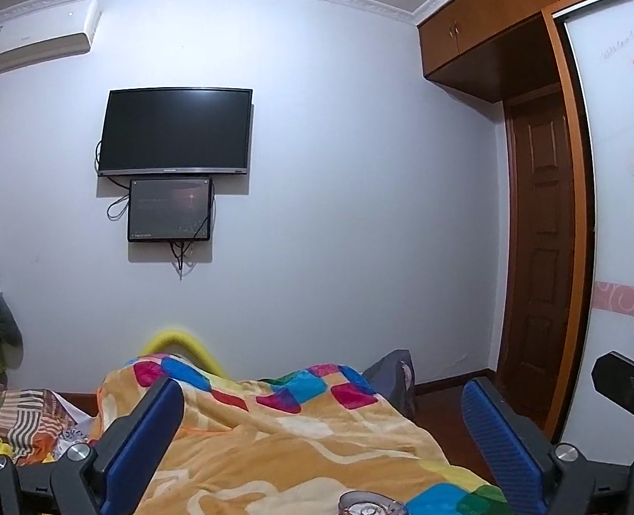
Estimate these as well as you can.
Pixel (389, 112) vs pixel (199, 487), which is nearer the lens?
Answer:
pixel (199, 487)
Distance from camera to pixel (432, 218): does it exceed 5 ft? Write 1 for yes and 0 for no.
Answer:
1
Tell me which of pixel (528, 202) and pixel (248, 404) sits nearer to the lens.
Answer:
pixel (248, 404)
Depth of pixel (591, 194) from the viewer?
Answer:
3.1 ft
Distance, pixel (432, 218) to pixel (528, 202)?
Answer:
2.3 ft
Let me know the depth of pixel (329, 6).
Answer:
5.5 ft
Determine the distance from pixel (389, 112) to pixel (591, 194).
Answer:
4.0 ft
